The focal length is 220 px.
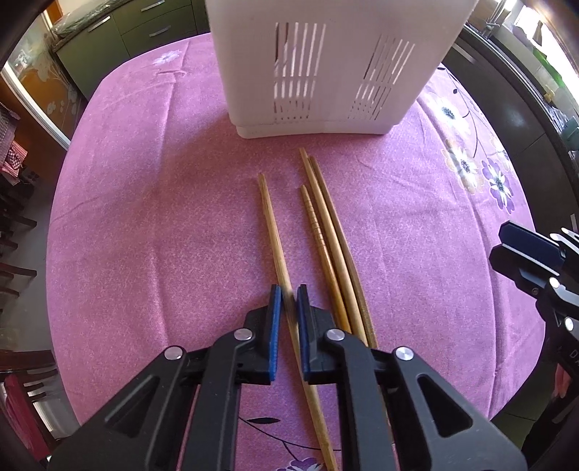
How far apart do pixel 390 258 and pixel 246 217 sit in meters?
0.10

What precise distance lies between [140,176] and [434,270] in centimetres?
23.8

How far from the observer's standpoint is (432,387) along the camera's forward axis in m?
0.05

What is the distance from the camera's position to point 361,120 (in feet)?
0.48

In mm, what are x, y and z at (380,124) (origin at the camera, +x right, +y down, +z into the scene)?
(74, -90, 150)

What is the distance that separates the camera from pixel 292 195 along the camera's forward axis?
146 millimetres

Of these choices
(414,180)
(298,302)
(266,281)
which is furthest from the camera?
(414,180)

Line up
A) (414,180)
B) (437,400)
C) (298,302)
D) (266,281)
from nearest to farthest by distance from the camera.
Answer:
(437,400) < (298,302) < (266,281) < (414,180)

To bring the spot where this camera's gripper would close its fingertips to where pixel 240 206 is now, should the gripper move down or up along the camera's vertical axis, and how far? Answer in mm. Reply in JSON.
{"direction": "up", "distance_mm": 55}

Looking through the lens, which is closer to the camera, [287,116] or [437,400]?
[437,400]

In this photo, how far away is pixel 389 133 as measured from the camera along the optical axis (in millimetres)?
168

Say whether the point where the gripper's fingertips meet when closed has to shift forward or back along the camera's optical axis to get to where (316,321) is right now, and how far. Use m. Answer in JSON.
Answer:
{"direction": "back", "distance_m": 0.041}

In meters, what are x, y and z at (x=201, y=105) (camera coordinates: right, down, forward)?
(-0.078, -0.119, 0.167)

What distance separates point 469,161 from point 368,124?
13.8cm

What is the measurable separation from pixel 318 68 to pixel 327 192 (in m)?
0.08

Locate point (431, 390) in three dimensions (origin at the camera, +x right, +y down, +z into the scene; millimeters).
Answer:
(47, 51, 49)

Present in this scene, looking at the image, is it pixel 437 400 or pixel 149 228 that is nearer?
pixel 437 400

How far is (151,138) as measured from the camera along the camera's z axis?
15.5 cm

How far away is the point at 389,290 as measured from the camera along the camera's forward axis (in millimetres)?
133

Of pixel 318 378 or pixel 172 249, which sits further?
pixel 172 249

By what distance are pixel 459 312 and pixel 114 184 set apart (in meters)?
0.30

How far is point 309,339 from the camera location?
78mm

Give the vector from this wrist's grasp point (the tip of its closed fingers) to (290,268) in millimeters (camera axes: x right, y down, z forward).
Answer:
(2, -16, 3)

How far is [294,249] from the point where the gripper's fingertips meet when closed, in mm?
28

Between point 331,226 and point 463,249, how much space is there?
0.12 metres

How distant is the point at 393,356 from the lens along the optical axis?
0.06 metres

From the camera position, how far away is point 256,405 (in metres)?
0.11
